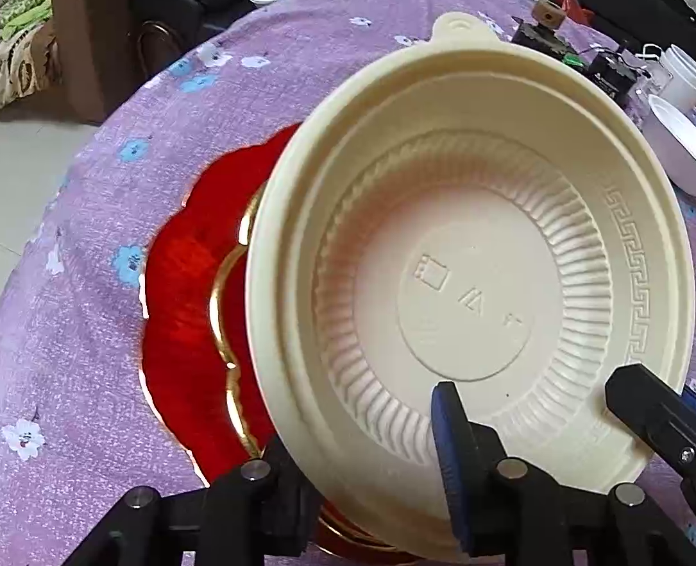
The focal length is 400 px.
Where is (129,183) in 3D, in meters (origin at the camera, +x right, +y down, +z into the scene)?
(-0.131, -0.059, 0.203)

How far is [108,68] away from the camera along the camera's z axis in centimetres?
99.0

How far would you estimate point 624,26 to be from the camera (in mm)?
958

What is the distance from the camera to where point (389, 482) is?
0.10 m

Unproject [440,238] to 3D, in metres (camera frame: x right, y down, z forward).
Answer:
(0.031, -0.015, 0.132)

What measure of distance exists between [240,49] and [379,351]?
0.888 feet

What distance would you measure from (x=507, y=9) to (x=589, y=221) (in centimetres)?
51.9

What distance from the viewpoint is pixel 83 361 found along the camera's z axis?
0.513 ft

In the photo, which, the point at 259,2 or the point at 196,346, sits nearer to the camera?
the point at 196,346

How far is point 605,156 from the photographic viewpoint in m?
0.11

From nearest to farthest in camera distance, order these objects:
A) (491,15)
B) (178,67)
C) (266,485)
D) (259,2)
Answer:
1. (266,485)
2. (178,67)
3. (491,15)
4. (259,2)

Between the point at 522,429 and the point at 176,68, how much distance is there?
31.1 cm

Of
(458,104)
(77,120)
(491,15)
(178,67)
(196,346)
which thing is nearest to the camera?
(458,104)

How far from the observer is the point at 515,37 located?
1.054ft

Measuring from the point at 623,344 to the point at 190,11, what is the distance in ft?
4.15

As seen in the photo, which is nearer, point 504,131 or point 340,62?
point 504,131

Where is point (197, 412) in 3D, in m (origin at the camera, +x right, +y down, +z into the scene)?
(-0.052, 0.043, 0.121)

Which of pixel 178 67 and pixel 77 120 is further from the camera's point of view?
pixel 77 120

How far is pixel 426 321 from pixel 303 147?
72 millimetres

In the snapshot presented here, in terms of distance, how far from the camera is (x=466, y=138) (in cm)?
12.0

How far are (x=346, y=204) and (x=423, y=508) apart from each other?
0.09 meters

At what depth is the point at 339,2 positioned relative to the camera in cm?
34.4

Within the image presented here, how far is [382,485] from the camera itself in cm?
9.2
